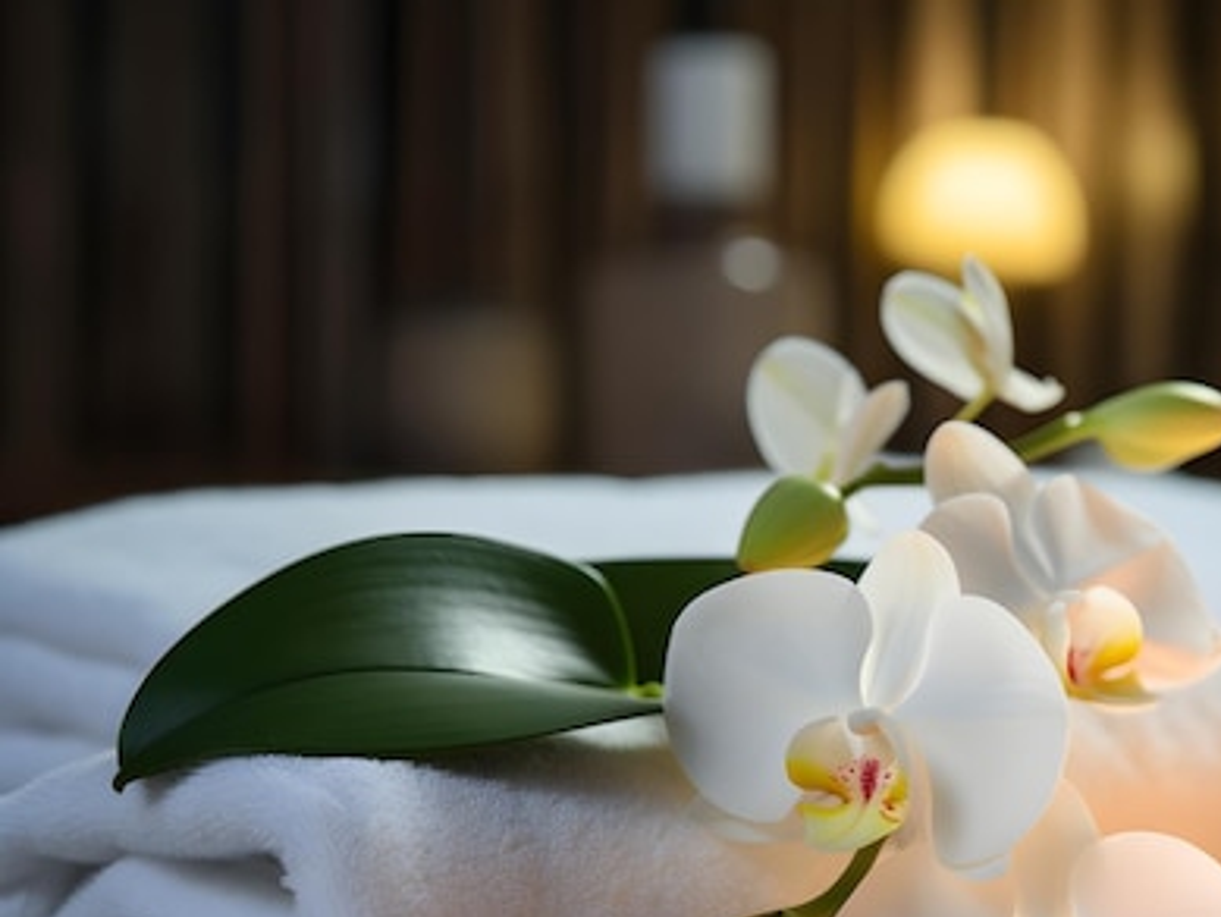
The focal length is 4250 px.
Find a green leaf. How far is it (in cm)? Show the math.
Position in the image: (393, 661)
Edges: (130, 705), (663, 629)
Size in pixels = sqrt((663 - 130)**2 + (705 - 629)**2) = 538 px
Real size ~ 11.1 cm
Depth = focal length * real size / size in pixels = 4250 * 11.1 / 538 = 87.7 cm
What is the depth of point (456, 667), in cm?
88.2
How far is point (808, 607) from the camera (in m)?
0.85
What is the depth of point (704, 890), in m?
0.88
